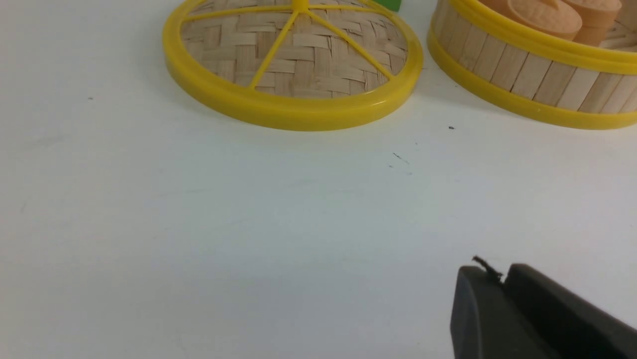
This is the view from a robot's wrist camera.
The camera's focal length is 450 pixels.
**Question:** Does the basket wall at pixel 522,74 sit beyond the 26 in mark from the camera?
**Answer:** nope

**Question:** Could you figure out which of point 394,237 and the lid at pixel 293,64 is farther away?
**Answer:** The lid at pixel 293,64, it's more distant.

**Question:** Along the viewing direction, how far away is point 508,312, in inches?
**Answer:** The depth is 3.7 in.

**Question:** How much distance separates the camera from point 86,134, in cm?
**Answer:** Approximately 29.8 cm.

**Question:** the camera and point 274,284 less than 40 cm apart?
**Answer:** yep

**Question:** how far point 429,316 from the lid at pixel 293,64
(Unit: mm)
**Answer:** ~207 mm

